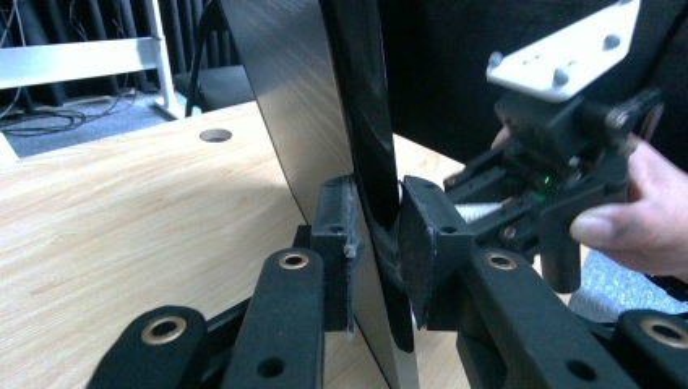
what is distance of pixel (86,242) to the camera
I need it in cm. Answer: About 34.6 cm.
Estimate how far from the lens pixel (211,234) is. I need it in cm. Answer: About 37.6 cm.
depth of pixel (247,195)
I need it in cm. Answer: About 43.9 cm.
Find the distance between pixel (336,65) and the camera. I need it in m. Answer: About 0.083 m.
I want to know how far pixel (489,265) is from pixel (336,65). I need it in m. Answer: About 0.056 m.
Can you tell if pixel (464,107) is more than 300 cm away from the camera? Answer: No.
